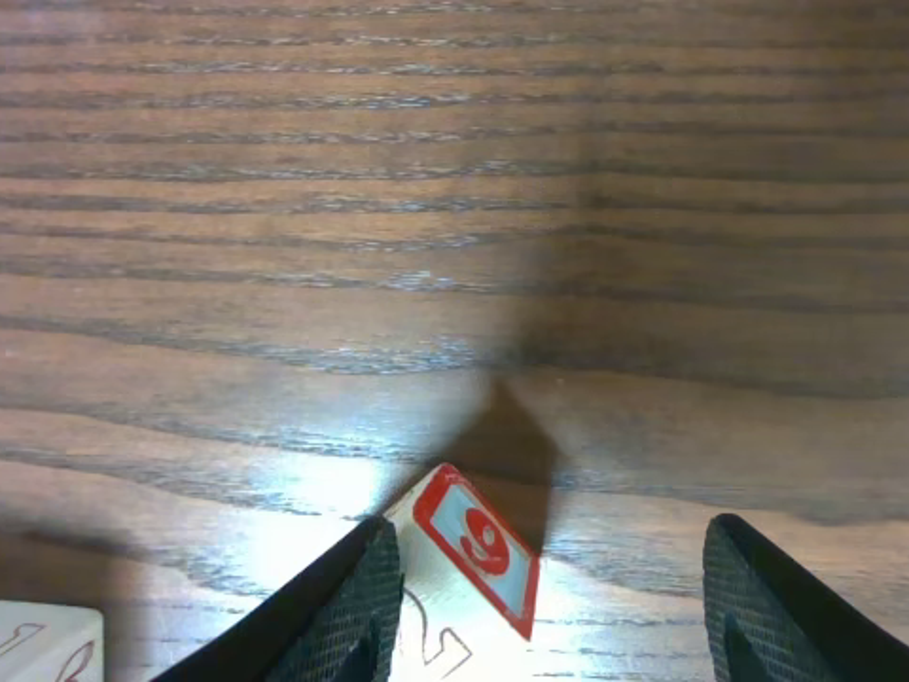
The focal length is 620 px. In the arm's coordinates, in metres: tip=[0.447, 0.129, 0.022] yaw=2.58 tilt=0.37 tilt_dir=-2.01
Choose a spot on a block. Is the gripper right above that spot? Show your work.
Block: at (14, 641)
Going straight down, the gripper lands at: (552, 499)
Gap right in the picture ≈ -0.108 m
Gap up in the picture ≈ -0.028 m
Picture right, in the arm's axes = (cos(yaw), sin(yaw)) = (cos(2.58), sin(2.58)) = (-0.846, 0.533)
Picture up, in the arm's axes = (-sin(yaw), cos(yaw)) = (-0.533, -0.846)
Move = gap right × picture right + gap up × picture up = -0.108 × (-0.846, 0.533) + (-0.028) × (-0.533, -0.846) = (0.106, -0.034) m
Goal = tip + move = (0.447, 0.129) + (0.106, -0.034) = (0.553, 0.095) m
Distance to move = √(0.106² + (-0.034)²) = 0.111 m
Lined up (within 0.02 m)? 0.111 ≥ 0.02, so no
